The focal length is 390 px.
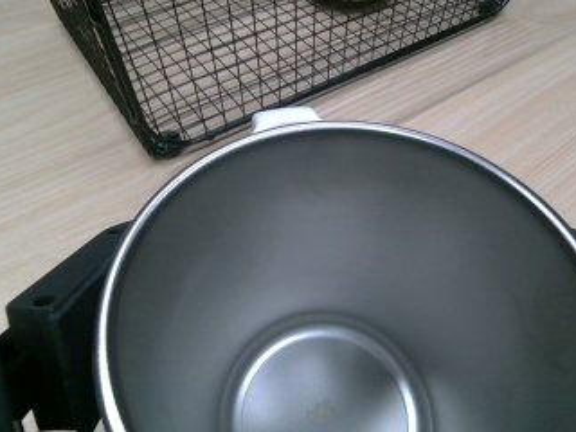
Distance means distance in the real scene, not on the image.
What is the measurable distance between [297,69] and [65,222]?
0.181 metres

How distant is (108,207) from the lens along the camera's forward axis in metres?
0.216

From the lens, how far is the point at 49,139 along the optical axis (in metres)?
0.247

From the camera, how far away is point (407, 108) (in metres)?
0.259

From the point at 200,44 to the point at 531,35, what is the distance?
0.270 meters

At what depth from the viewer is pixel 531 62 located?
0.290m

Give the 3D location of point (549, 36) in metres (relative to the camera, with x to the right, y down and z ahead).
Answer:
(0.216, -0.148, 0.310)

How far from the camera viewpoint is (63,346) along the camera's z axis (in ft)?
0.211

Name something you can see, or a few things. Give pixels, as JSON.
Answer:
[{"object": "cup", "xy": [366, 297]}]

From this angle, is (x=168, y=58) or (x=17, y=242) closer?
(x=17, y=242)

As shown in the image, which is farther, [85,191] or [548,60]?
[548,60]

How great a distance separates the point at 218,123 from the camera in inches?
9.89

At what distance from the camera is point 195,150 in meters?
0.239

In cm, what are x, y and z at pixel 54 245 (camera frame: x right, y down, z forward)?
(-11.8, 1.5, 20.4)

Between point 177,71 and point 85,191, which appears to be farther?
point 177,71

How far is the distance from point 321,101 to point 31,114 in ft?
0.625

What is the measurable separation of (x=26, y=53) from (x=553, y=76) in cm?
39.7

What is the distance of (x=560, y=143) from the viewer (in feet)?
0.782
